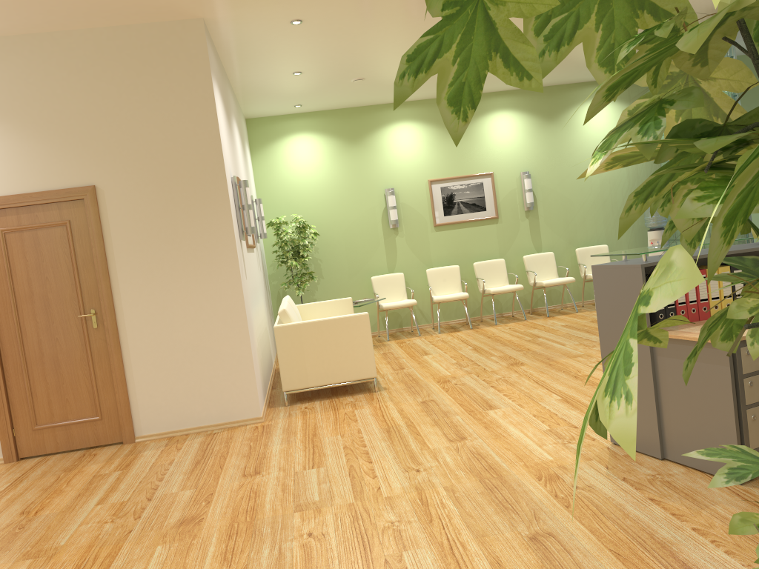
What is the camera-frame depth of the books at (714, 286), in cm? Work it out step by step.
Edges: (702, 269), (713, 314)
Physical size across the view: about 26.6 cm
Size in the image = sqrt((713 - 702)^2 + (314 - 269)^2) = 46 px
Focal length: about 660 px
Depth = focal length * physical size / size in the image = 660 * 26.6 / 46 = 381.7 cm
